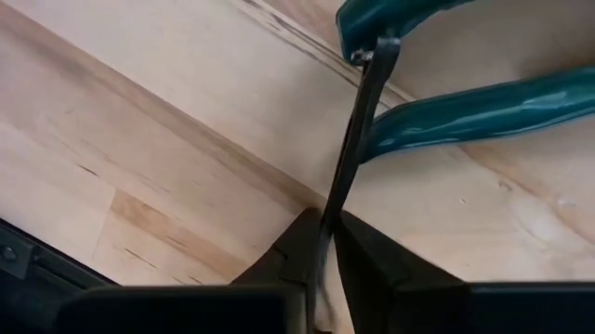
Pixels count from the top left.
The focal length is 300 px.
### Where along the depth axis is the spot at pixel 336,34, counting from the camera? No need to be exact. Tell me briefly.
It's about 0.08 m away.

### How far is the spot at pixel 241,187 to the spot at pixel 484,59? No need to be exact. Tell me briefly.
About 0.07 m, straight-line.

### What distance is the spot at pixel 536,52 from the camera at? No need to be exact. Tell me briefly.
0.07 m.

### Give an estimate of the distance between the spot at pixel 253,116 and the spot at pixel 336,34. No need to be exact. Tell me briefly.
0.03 m or so.

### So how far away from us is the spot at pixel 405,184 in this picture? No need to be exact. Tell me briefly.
Its depth is about 0.09 m.

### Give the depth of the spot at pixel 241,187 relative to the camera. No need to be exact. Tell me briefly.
Maybe 0.09 m.

